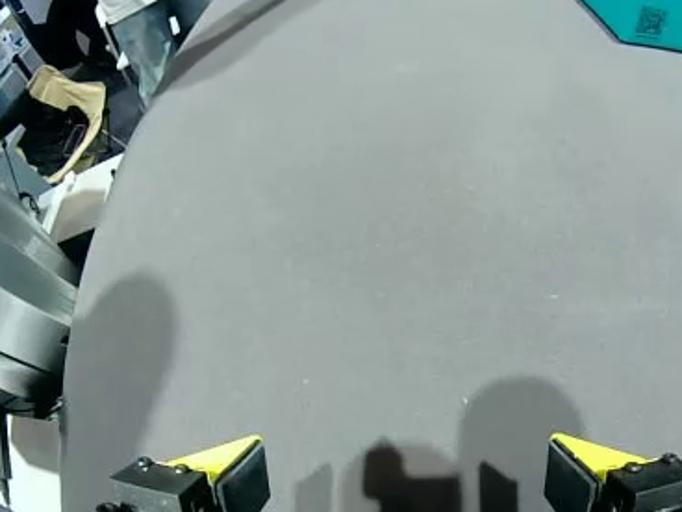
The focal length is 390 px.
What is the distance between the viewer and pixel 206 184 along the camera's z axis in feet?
1.15

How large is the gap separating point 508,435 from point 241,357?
179 mm

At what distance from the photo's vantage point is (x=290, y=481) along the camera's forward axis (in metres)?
0.21

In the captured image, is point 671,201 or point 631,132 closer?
point 671,201

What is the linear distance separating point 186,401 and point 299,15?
0.51 m

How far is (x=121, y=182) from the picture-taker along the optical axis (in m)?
0.40

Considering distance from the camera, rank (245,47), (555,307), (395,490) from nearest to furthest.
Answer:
(395,490), (555,307), (245,47)

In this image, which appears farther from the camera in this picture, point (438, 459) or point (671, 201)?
point (671, 201)

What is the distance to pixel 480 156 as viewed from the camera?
0.29 m

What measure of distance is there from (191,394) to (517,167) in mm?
294

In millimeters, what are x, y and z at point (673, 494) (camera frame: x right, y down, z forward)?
(65, 46, 45)

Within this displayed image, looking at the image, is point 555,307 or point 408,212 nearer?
point 555,307

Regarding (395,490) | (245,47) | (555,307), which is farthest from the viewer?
(245,47)

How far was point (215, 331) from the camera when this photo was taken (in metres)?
0.27

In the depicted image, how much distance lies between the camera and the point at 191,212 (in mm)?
339

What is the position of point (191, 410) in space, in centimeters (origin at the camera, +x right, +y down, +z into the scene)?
(-10.8, 10.4, 24.7)

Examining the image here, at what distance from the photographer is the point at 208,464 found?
0.09 m

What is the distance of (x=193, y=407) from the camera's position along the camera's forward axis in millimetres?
248

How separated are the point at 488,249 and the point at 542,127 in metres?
0.14

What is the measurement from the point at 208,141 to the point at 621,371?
414 mm

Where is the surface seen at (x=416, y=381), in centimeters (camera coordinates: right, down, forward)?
(4.3, 7.4, 22.0)

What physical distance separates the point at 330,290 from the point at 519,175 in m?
0.17

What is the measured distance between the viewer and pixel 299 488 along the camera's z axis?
0.672 feet
